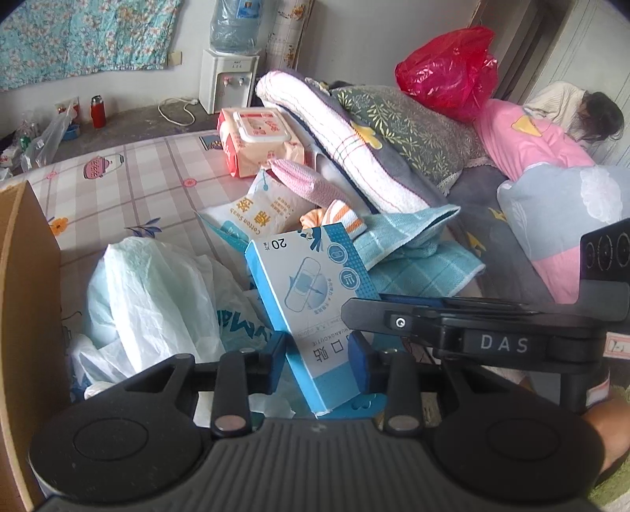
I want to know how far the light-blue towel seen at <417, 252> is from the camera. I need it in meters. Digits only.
0.270
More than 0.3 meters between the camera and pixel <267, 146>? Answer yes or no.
yes
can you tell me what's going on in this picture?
a black gripper is reaching over a cluttered surface with plastic bags, towels and packages, with bedding and a water dispenser in the background.
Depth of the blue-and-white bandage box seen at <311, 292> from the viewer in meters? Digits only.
0.151
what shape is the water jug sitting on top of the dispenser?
it's roughly cylindrical.
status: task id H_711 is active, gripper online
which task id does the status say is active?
H_711
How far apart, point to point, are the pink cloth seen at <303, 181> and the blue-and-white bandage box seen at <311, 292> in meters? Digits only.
0.203
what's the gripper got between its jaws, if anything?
it's holding a blue and white box with a picture of bandages on it.
